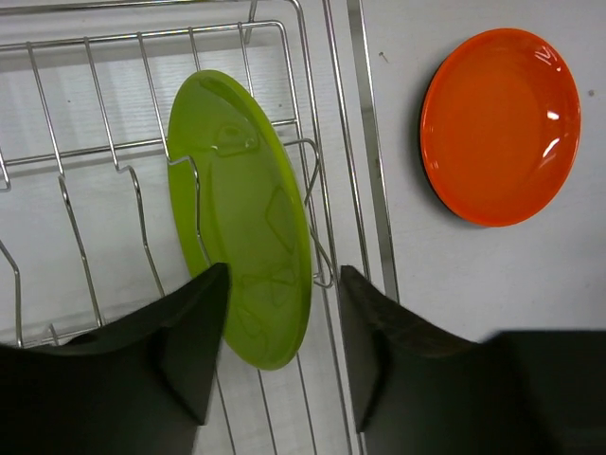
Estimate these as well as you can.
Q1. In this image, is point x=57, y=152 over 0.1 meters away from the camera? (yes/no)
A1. yes

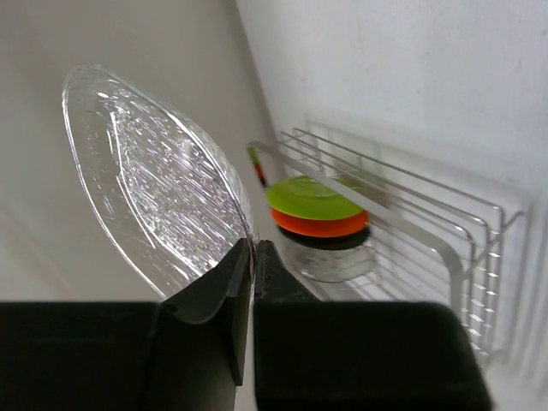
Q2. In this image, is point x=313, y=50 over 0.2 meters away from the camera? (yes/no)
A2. yes

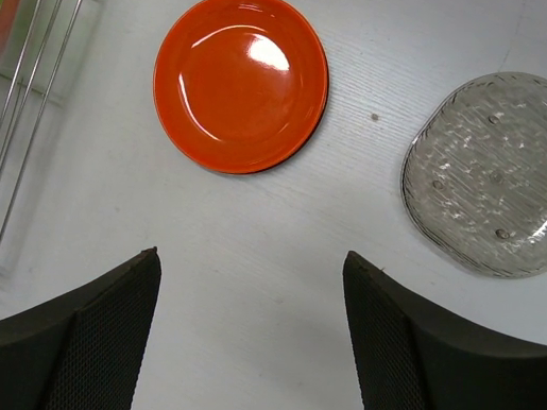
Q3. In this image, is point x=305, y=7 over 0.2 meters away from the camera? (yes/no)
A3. yes

